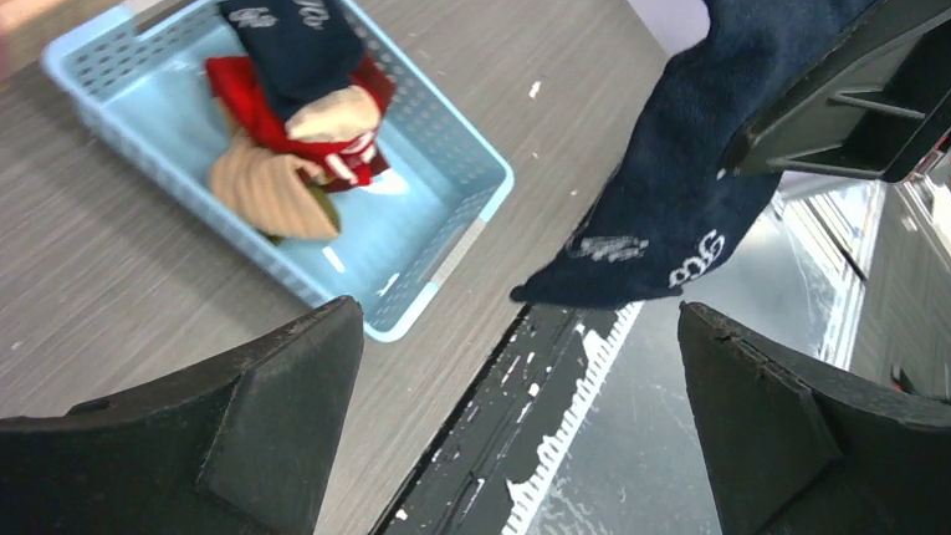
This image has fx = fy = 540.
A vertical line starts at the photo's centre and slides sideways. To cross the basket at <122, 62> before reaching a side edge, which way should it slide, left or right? left
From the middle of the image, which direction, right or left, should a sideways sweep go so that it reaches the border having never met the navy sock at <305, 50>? right
